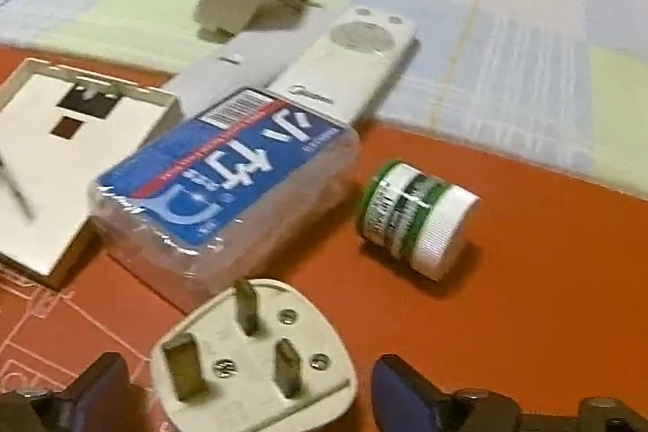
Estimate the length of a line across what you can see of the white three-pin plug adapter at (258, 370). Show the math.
Real span ~ 5.0 cm
Edges: (173, 429), (329, 322)
Span in pixels = sqrt((329 - 173)**2 + (429 - 322)**2) = 189 px
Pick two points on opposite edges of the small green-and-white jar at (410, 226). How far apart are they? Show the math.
Real span ~ 3.0 cm
Edges: (395, 262), (432, 176)
Span in pixels = sqrt((432 - 395)**2 + (262 - 176)**2) = 94 px
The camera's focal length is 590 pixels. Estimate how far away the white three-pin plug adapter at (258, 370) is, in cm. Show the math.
Depth = focal length * real span / span in pixels = 590 * 5.0 / 189 = 15.6 cm
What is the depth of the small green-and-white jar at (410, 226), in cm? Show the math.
Depth = focal length * real span / span in pixels = 590 * 3.0 / 94 = 18.8 cm
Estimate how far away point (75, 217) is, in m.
0.206
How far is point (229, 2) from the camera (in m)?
0.285
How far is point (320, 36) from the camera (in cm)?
28.6
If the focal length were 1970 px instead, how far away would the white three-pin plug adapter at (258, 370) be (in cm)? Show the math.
Depth = focal length * real span / span in pixels = 1970 * 5.0 / 189 = 52.1 cm
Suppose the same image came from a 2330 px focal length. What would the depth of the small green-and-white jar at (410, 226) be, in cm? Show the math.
Depth = focal length * real span / span in pixels = 2330 * 3.0 / 94 = 74.4 cm
